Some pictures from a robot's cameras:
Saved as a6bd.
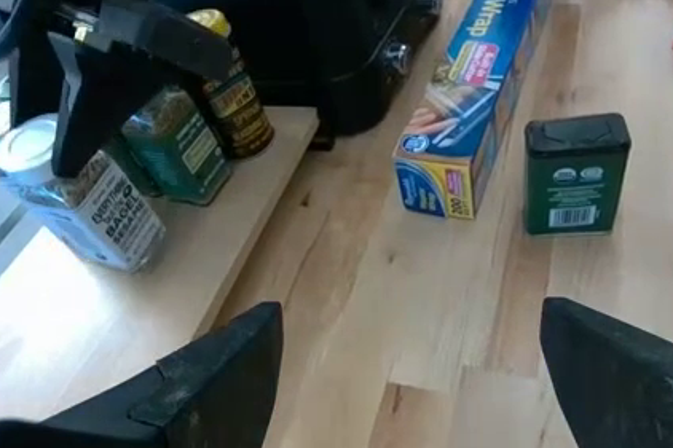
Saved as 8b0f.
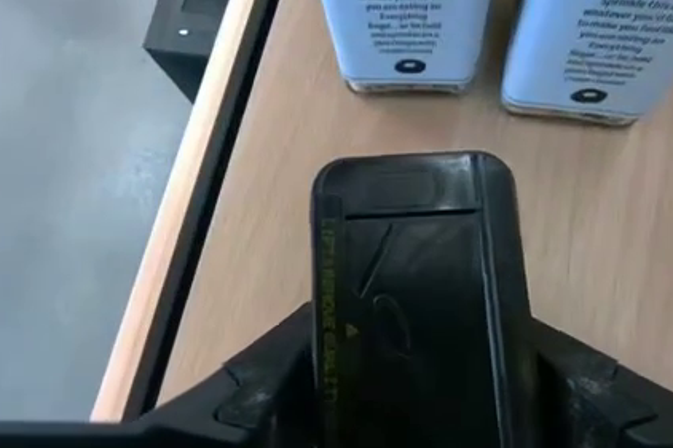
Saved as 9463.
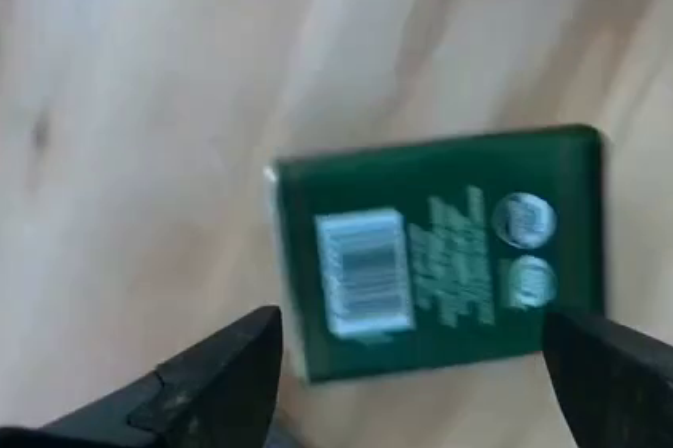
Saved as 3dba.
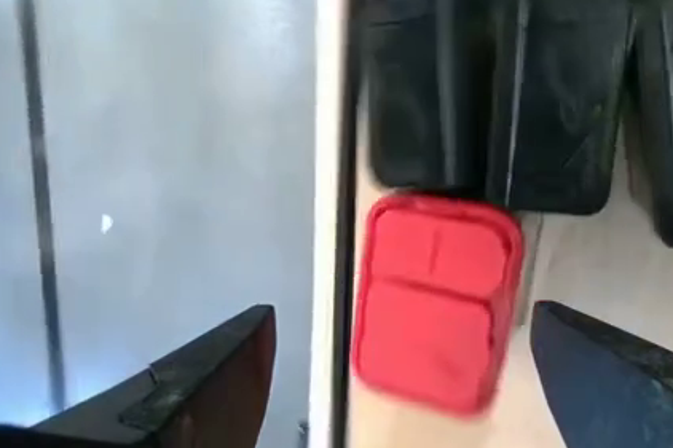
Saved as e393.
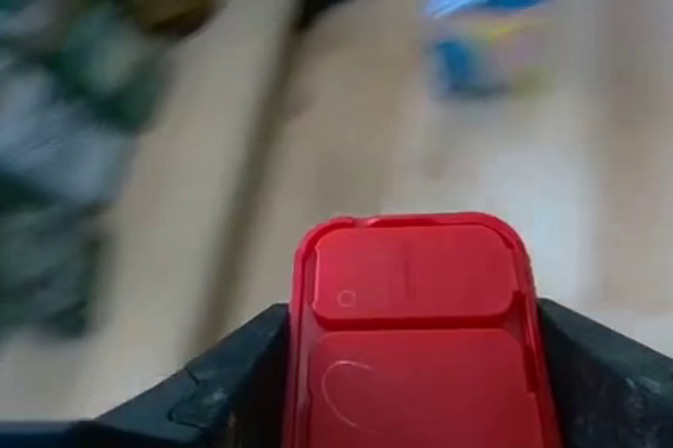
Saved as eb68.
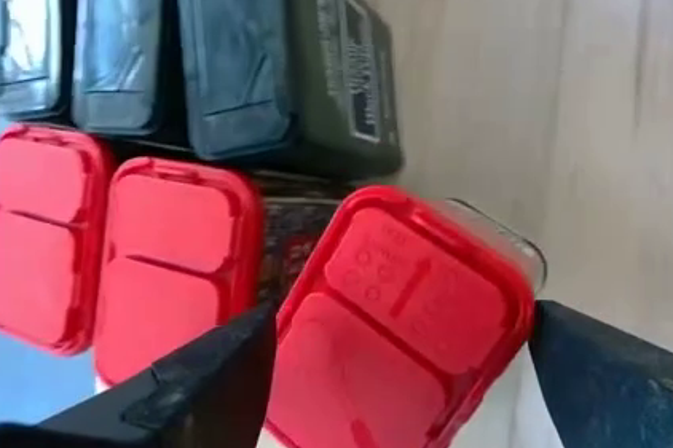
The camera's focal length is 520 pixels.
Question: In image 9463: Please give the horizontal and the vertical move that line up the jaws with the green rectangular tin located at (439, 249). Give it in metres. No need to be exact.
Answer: right 0.01 meters, up 0.01 meters

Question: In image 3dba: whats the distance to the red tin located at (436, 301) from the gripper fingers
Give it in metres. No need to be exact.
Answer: 0.03 meters

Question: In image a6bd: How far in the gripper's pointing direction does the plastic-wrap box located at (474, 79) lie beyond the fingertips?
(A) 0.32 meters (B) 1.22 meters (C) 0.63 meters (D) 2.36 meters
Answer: A

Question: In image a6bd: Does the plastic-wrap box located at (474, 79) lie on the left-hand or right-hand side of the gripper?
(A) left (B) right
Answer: B

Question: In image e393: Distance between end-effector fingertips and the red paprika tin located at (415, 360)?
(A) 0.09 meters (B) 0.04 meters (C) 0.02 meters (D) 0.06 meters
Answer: C

